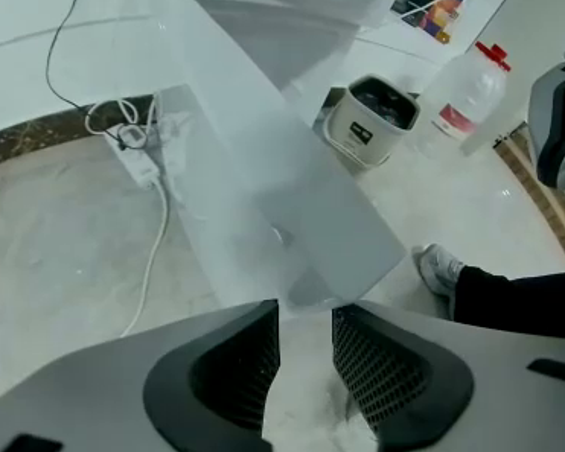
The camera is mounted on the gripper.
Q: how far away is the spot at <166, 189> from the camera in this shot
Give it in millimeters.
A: 483
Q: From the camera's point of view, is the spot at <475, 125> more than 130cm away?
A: No.
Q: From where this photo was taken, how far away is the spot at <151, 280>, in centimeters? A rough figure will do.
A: 41
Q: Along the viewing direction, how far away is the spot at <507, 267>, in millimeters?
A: 716
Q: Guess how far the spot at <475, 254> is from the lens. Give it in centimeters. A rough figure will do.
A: 68
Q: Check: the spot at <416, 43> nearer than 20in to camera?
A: No.
